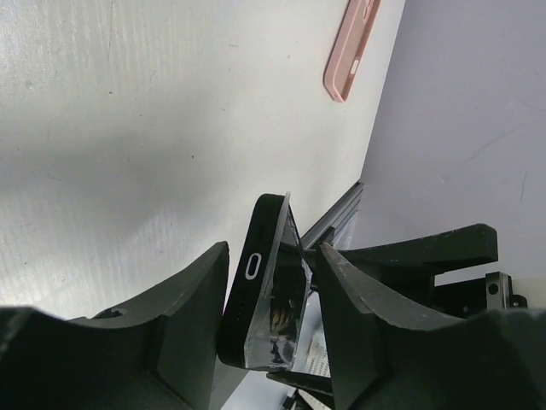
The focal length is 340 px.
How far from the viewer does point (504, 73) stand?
595 millimetres

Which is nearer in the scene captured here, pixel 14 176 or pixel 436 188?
pixel 14 176

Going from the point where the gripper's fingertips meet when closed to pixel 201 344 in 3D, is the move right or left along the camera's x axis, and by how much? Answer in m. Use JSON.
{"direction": "left", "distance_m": 0.021}

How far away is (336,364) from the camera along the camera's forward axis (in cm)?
10.4

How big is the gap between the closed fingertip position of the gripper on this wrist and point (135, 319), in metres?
0.09

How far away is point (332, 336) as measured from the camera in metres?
0.11

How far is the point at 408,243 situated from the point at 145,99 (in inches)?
6.98

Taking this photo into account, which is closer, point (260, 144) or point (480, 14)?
point (260, 144)

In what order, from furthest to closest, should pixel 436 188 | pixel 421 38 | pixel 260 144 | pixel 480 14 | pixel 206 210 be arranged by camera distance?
pixel 436 188, pixel 421 38, pixel 480 14, pixel 260 144, pixel 206 210

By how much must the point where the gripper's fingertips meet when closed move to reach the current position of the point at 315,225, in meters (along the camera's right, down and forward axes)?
(0.069, 0.008, 0.423)

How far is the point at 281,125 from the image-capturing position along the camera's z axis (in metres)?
0.33

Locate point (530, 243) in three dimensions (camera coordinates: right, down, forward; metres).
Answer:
(0.523, 0.067, 0.680)

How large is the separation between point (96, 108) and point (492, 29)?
2.242 ft

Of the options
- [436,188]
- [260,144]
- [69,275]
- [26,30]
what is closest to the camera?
[26,30]

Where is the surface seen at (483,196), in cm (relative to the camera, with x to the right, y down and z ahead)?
(43.3, -2.8, 69.2)

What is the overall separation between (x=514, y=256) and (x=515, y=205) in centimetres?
11.8

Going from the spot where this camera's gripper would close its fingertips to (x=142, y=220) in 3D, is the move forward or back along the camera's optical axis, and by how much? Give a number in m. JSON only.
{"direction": "forward", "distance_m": 0.058}

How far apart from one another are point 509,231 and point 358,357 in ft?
2.54

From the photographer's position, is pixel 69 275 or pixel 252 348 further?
pixel 69 275

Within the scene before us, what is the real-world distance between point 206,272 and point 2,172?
9.7 cm

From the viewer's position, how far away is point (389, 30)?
0.56 m

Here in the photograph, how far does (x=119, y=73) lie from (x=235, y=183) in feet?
0.47

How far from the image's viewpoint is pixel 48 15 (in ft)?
0.42

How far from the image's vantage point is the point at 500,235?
0.70 metres

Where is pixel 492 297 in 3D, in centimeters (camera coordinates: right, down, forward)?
(12.4, 5.0, 18.9)

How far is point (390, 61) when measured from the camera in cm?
67.1

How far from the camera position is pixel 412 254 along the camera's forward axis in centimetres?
20.7
